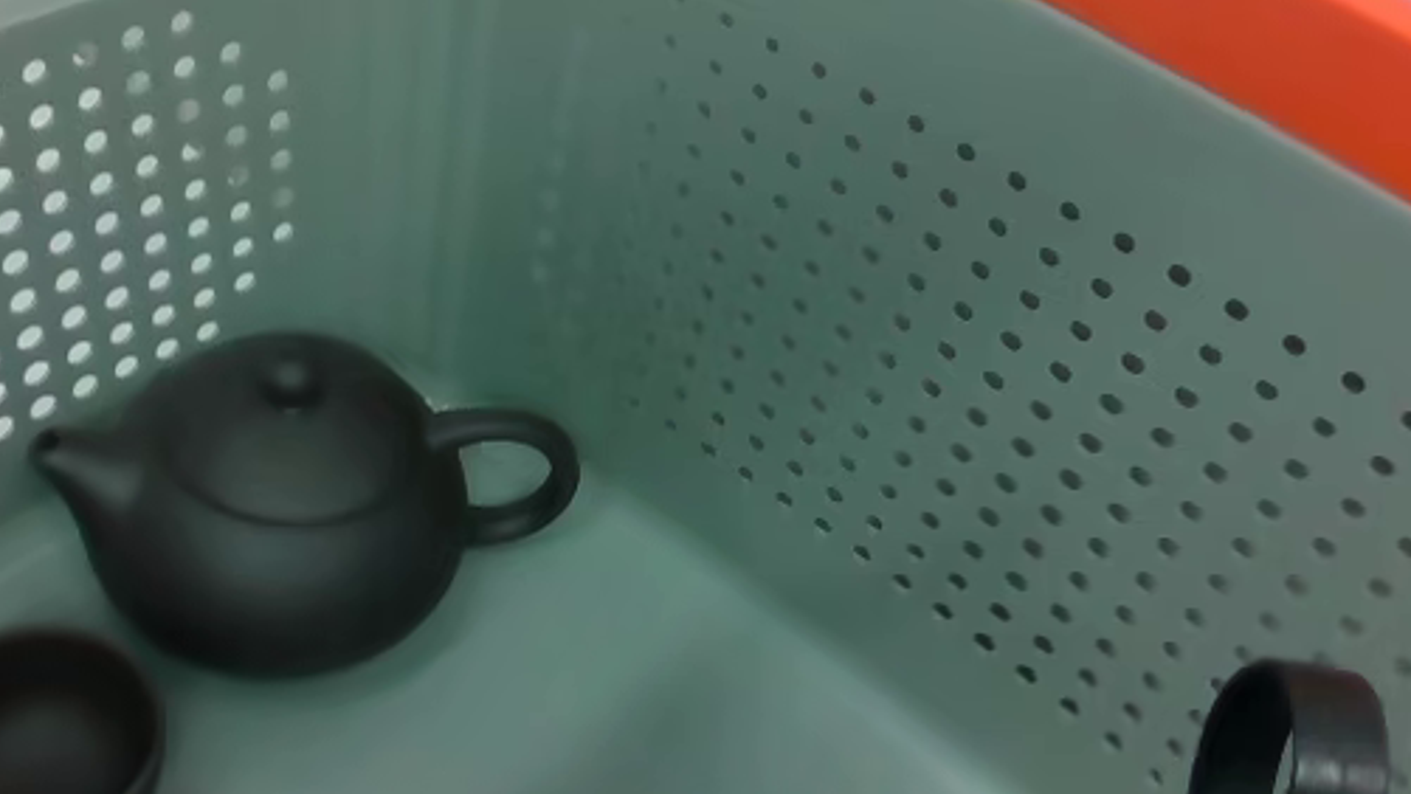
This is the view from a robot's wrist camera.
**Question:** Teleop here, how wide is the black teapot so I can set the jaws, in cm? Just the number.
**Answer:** 8.2

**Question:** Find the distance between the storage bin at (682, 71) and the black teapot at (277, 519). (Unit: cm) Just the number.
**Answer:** 11.6

